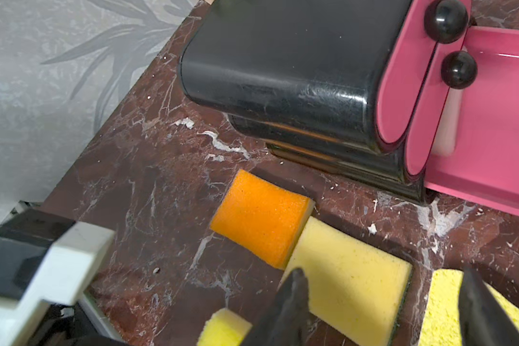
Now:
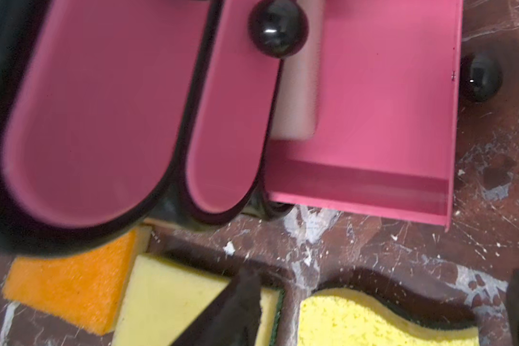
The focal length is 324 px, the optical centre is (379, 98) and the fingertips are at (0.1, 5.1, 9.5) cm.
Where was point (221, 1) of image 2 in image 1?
[435, 50]
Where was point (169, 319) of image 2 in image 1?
[330, 265]
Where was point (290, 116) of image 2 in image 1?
[444, 134]
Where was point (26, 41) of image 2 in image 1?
[392, 48]
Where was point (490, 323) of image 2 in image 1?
out of view
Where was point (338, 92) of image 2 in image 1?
[473, 128]
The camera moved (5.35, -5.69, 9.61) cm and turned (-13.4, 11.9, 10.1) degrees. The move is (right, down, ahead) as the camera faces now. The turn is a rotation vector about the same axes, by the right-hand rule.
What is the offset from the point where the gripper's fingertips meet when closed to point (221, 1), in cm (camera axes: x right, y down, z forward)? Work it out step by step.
In image 1: (435, 50)
Lens distortion: small
Corrected for the turn = (435, 50) rotated by (13.4, -11.9, -10.1) degrees = (352, -34)
Disparity in x = 352 - 221 = 131 px
Pixels from centre = 352 - 379 = -27 px
Depth = (focal length * move right - pixels from centre * move ahead) / disparity = (324 * 5.35 - (-27) * 9.61) / 131 = (1733.4 - (-259.47)) / 131 = 1992.87 / 131 = 15.2 cm
Right of the camera: about -7.4 cm
Down from the camera: about -4.2 cm
From the fingertips = (right, down, depth) - fingertips = (-7.4, -4.2, 15.2) - (0.1, 5.1, 9.5) = (-7.5, -9.3, 5.7) cm
Between the fingers? no
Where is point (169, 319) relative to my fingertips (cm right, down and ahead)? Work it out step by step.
In image 1: (330, 265)
Lens distortion: small
Corrected for the turn = (330, 265) rotated by (13.4, -11.9, -10.1) degrees = (289, 194)
Disparity in y = 194 - 319 = -125 px
Pixels from centre = 194 - 98 = 96 px
Depth = (focal length * move down - pixels from centre * move ahead) / disparity = (324 * (-5.69) - 96 * 9.61) / (-125) = (-1843.56 - 922.56) / (-125) = -2766.12 / (-125) = 22.1 cm
Right of the camera: about -14.3 cm
Down from the camera: about 14.1 cm
From the fingertips = (right, down, depth) - fingertips = (-14.3, 14.1, 22.1) - (0.1, 5.1, 9.5) = (-14.4, 9.0, 12.6) cm
Between the fingers? no
